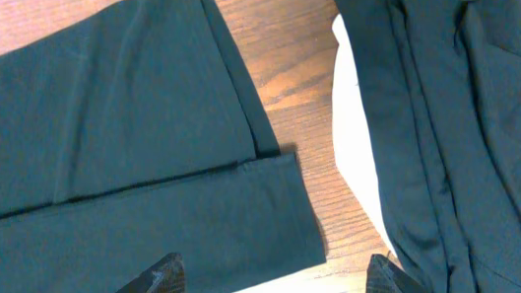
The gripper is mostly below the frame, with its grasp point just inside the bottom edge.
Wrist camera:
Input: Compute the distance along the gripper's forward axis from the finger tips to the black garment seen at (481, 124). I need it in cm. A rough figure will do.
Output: 19cm
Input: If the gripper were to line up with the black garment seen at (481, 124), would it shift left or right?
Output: Right
